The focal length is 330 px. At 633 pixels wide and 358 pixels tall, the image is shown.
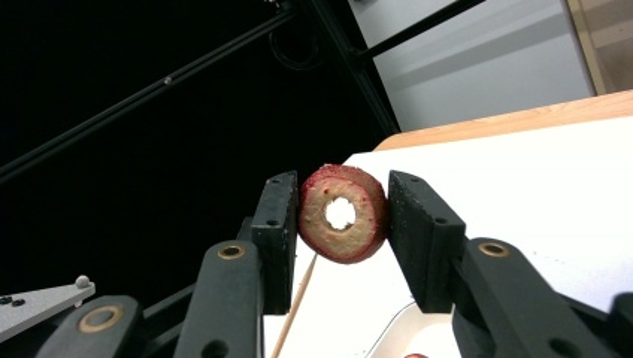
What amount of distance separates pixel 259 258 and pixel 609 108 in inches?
16.96

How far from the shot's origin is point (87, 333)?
0.164ft

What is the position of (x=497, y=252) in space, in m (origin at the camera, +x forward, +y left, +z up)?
(0.068, -0.039, -0.016)

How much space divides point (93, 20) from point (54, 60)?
173mm

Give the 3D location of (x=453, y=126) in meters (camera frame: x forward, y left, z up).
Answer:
(0.529, -0.224, 0.086)

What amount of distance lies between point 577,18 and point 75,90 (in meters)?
1.739

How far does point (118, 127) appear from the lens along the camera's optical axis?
1040mm

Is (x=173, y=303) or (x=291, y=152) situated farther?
(x=291, y=152)

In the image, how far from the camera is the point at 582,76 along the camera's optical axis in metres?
1.258

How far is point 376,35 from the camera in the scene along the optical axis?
161.4 centimetres

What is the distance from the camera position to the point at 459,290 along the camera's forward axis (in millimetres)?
69

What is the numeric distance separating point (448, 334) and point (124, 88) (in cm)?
117.0

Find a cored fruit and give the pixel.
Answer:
(344, 215)

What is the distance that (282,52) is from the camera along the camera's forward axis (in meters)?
1.360

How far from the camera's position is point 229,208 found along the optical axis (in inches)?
48.64

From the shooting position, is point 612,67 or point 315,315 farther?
point 612,67

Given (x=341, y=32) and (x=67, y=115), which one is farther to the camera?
(x=341, y=32)

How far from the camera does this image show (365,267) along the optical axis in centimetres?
31.7
